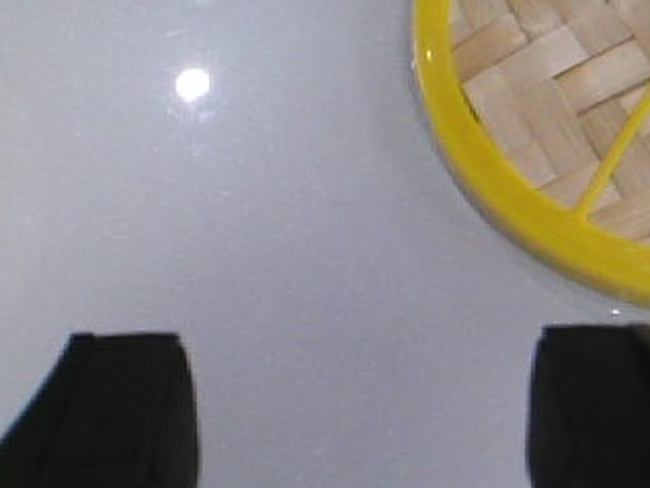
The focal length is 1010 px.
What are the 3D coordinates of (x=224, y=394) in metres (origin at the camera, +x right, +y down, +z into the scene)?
(-0.035, 0.051, 0.357)

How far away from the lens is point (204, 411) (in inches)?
14.01

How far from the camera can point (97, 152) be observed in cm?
39.6

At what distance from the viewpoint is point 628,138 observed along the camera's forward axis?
13.20 inches

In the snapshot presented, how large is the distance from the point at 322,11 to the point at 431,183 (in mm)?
89

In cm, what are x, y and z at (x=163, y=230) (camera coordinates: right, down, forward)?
(-6.1, -0.5, 38.1)

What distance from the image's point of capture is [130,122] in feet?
1.308

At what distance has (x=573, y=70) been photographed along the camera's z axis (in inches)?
13.69

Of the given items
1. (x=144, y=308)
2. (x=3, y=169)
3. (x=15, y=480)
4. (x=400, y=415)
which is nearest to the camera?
(x=15, y=480)

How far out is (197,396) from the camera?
0.358 m

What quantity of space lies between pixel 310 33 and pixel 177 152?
0.237ft

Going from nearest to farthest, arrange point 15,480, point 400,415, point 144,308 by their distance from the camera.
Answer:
point 15,480 → point 400,415 → point 144,308

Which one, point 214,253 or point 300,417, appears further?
point 214,253

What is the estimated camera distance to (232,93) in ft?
1.302

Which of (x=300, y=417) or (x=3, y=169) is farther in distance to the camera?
(x=3, y=169)

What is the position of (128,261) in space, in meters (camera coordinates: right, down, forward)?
(-0.073, 0.006, 0.378)

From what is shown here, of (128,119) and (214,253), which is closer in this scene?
(214,253)

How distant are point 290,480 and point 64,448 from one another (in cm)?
26.0

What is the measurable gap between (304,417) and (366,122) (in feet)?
0.370

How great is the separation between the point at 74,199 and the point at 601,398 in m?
0.318

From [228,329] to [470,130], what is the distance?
0.111 meters

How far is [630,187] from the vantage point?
0.336m

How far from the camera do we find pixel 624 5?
348 millimetres
